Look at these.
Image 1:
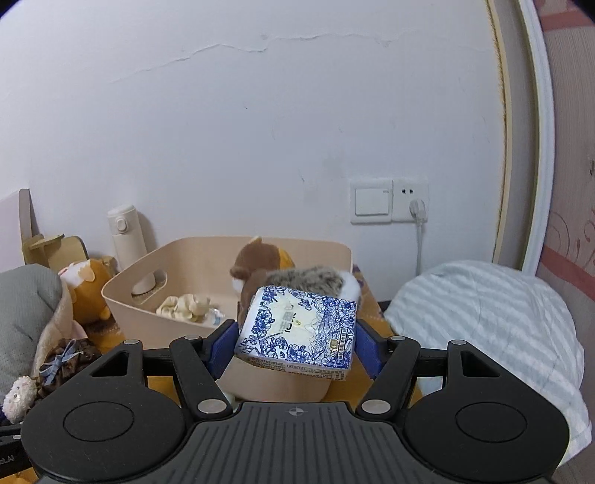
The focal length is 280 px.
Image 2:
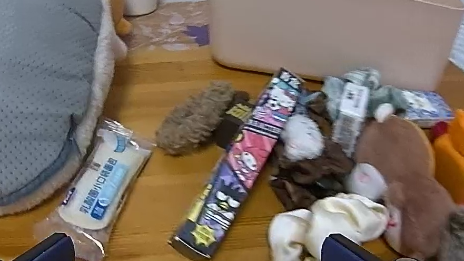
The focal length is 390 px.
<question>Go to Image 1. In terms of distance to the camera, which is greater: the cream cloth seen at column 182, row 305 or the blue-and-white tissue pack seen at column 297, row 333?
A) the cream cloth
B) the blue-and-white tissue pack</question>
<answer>A) the cream cloth</answer>
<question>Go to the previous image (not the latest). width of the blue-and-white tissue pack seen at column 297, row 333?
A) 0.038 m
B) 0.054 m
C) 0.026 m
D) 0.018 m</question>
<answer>B) 0.054 m</answer>
